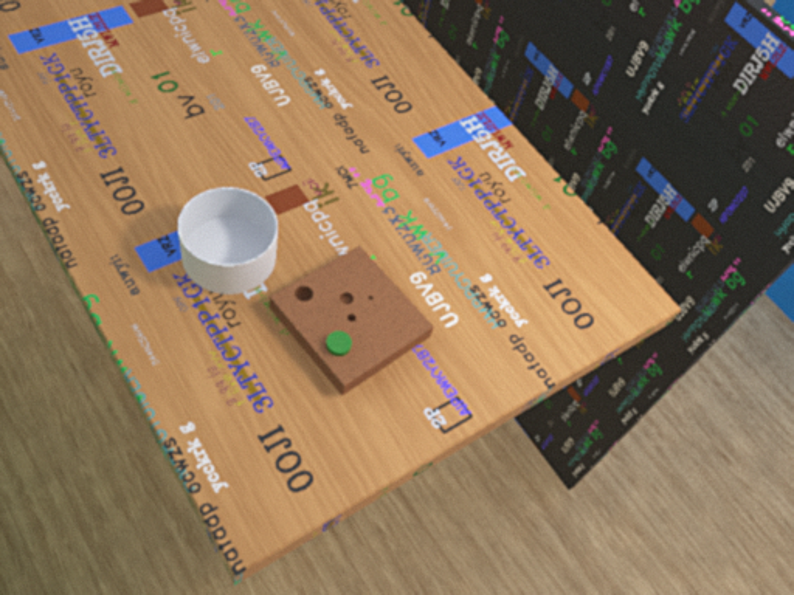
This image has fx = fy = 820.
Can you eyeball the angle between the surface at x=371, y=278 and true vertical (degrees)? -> 90
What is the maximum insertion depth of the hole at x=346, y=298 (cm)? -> 0.7
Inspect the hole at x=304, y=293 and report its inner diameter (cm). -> 1.7
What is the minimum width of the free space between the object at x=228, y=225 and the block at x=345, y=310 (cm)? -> 2.6
